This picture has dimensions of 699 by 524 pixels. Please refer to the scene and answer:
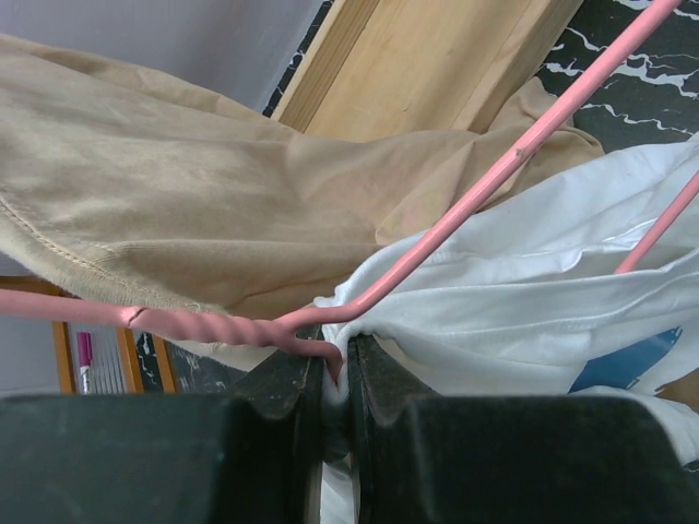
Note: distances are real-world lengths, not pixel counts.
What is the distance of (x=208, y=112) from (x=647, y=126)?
0.38 meters

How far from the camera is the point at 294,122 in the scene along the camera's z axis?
1.737 feet

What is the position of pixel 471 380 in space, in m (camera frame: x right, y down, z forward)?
(0.050, 0.045, 0.166)

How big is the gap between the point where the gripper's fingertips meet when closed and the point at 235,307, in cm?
8.0

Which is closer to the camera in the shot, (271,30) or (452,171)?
(452,171)

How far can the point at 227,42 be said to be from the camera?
0.55 metres

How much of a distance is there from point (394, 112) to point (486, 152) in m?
0.16

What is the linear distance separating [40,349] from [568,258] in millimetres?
664

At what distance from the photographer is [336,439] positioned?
0.338 ft

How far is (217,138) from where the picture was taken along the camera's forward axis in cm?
33.8

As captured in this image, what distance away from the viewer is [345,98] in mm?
519

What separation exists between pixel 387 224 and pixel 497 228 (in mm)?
108

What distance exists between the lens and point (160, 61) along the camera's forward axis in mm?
510

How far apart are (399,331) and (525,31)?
342 mm

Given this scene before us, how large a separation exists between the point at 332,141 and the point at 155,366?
0.34 m

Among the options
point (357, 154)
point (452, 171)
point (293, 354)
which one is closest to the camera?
point (293, 354)

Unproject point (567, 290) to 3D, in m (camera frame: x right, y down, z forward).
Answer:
(0.087, 0.010, 0.164)

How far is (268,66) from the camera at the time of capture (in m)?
0.59

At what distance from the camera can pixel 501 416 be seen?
0.107 feet

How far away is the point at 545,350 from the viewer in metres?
0.17

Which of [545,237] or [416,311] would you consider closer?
[416,311]

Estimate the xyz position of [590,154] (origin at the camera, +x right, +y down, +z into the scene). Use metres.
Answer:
(0.210, -0.093, 0.359)

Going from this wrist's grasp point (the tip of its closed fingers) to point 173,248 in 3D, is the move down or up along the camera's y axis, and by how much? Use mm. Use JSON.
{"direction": "up", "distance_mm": 26}

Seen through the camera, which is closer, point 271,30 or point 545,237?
point 545,237

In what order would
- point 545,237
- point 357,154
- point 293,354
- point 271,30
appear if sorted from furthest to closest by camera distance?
point 271,30 → point 357,154 → point 545,237 → point 293,354

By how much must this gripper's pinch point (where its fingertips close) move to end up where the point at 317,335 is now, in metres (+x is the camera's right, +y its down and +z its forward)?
(-0.005, 0.000, -0.034)

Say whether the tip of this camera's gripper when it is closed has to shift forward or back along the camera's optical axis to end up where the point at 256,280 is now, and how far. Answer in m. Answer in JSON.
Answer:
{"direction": "forward", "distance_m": 0.065}
